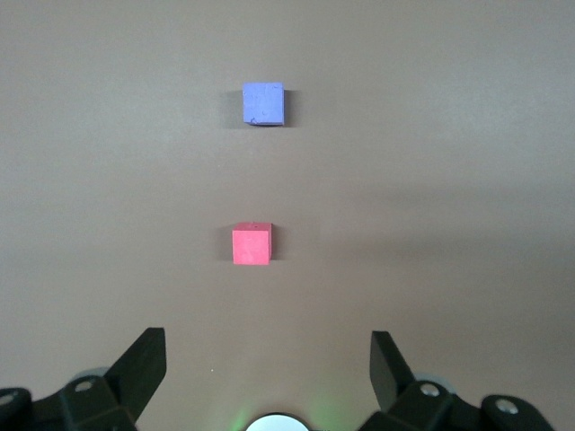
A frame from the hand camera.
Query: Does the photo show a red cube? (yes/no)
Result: Yes
